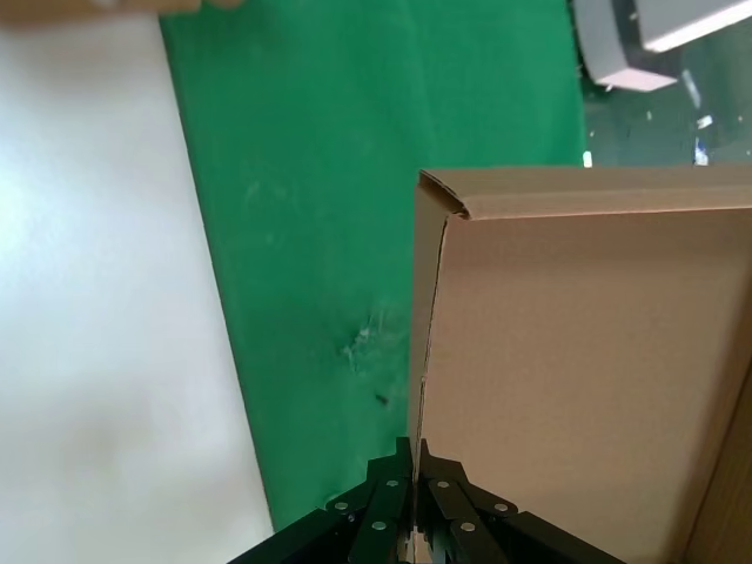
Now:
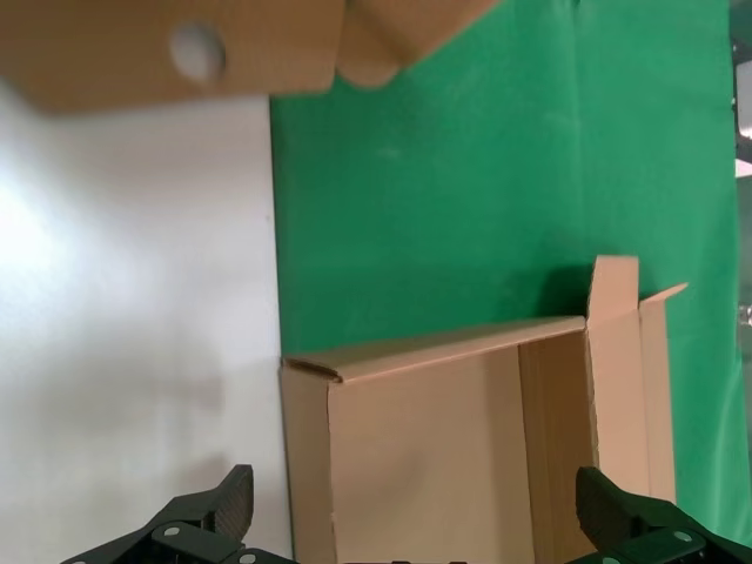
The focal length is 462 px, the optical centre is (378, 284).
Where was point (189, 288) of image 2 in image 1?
[126, 139]
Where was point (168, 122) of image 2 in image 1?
[92, 32]
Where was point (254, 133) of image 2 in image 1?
[153, 39]
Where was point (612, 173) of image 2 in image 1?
[450, 61]
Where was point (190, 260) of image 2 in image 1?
[124, 121]
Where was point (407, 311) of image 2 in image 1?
[285, 159]
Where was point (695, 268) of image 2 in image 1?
[540, 136]
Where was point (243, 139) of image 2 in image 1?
[146, 43]
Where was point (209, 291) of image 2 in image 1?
[140, 142]
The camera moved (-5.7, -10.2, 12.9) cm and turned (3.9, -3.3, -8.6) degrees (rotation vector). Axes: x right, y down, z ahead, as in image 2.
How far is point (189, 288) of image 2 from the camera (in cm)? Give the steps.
Same point in image 1: (126, 139)
Lens distortion: small
Corrected for the turn = (126, 139) rotated by (-3.9, 3.3, 8.6) degrees = (185, 144)
Shift in y = 144 - 288 = -144 px
Pixels from centre = 144 - 284 = -140 px
Depth = (focal length * move down - pixels from centre * move ahead) / shift = (462 * (-10.2) - (-140) * 12.9) / (-144) = (-4712.4 - (-1806)) / (-144) = -2906.4 / (-144) = 20.2 cm
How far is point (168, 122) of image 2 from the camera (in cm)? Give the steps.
Same point in image 1: (92, 32)
Lens distortion: small
Corrected for the turn = (92, 32) rotated by (-3.9, 3.3, 8.6) degrees = (172, 43)
Shift in y = 43 - 122 = -79 px
Pixels from centre = 43 - 284 = -241 px
Depth = (focal length * move down - pixels from centre * move ahead) / shift = (462 * (-10.2) - (-241) * 12.9) / (-79) = (-4712.4 - (-3108.9)) / (-79) = -1603.5 / (-79) = 20.3 cm
